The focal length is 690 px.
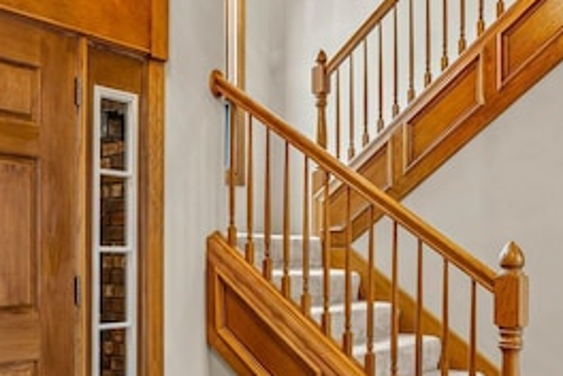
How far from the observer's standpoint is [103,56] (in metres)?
2.91

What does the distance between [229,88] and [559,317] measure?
6.53 feet

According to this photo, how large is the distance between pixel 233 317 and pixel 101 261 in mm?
674

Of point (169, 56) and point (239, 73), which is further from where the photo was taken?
point (239, 73)

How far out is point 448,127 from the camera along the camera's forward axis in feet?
12.7

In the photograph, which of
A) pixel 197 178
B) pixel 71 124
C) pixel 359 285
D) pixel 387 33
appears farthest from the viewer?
pixel 387 33

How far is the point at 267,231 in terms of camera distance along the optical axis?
10.1 ft

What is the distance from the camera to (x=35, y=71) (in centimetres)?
264

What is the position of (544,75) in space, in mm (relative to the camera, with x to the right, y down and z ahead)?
(1318, -555, 3597)

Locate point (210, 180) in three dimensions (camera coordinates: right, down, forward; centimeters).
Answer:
(-35, -3, 333)

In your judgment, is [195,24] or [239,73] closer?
[195,24]

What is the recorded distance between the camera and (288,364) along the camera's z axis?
2.94 metres

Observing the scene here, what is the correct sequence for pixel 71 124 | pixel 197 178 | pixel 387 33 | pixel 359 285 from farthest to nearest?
pixel 387 33 > pixel 359 285 > pixel 197 178 > pixel 71 124

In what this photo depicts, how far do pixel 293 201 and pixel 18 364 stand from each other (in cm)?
335

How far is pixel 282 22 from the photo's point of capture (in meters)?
6.12

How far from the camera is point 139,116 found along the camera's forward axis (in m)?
3.05

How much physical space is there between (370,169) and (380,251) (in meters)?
0.50

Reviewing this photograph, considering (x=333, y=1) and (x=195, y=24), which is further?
(x=333, y=1)

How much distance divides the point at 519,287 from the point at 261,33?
409 cm

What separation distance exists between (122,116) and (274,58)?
323 centimetres

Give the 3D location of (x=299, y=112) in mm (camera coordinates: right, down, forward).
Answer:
(140, -621, 5852)

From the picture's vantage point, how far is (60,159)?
8.86 ft

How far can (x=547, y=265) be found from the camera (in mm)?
3534
